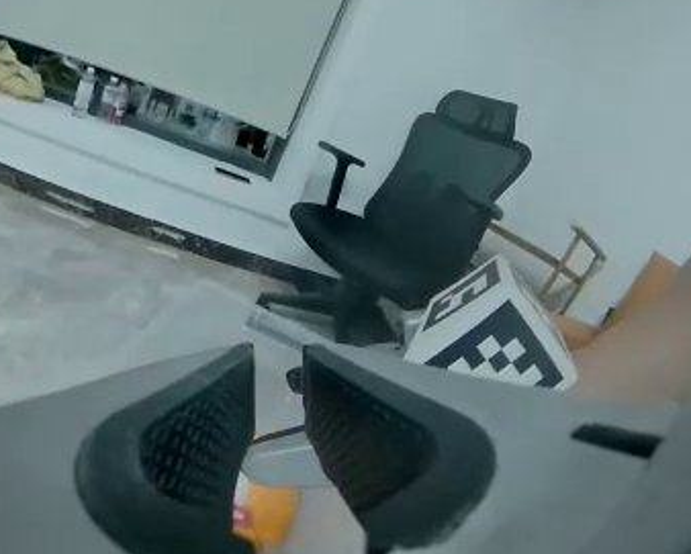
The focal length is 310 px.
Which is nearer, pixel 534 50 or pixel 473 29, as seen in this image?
pixel 473 29

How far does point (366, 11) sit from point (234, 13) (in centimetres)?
56.1

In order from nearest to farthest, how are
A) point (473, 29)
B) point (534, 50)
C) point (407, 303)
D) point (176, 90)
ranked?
point (407, 303), point (176, 90), point (473, 29), point (534, 50)

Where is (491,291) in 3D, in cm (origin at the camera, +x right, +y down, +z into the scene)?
(7.0, 0.9, 15.1)

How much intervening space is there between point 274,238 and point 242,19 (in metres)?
0.971

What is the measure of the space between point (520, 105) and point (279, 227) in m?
1.365

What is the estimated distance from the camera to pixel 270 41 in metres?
1.026

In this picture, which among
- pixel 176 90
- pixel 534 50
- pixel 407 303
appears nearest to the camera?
pixel 407 303

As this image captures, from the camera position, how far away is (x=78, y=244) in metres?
0.855

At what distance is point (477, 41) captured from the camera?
1.152m

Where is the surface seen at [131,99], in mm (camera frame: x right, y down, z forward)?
(-1056, -858, 1128)

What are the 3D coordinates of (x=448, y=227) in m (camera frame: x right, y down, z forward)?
(0.379, -0.167, 1.131)

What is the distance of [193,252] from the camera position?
1234 mm

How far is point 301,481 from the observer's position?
6.73 inches

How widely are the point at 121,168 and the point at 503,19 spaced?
188.1 cm

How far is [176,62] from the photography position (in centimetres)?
93.9

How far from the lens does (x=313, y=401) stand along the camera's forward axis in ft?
0.365

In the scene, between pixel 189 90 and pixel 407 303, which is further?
pixel 189 90

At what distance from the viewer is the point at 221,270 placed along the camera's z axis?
1253mm

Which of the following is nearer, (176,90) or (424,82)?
(176,90)

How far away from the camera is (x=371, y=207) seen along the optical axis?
132.4cm

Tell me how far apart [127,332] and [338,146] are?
1.026m

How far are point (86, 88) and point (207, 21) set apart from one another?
1.960 ft
